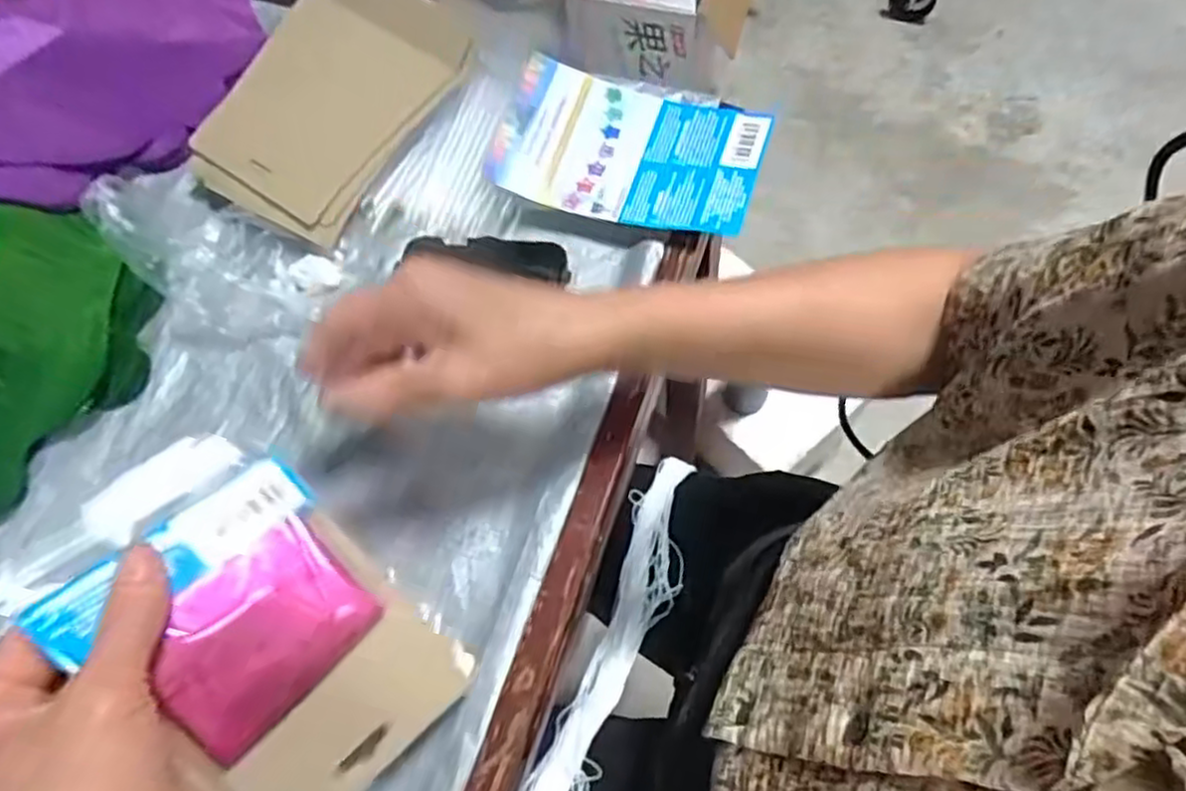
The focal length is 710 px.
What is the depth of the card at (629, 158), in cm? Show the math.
Edge pixels: (499, 125), (753, 192)
Physical size ≈ 18.3 cm
Size in pixels = sqrt((753 - 499)^2 + (192 - 125)^2) = 263 px
Distance = focal length * physical size / size in pixels = 710 * 18.3 / 263 = 49.4 cm
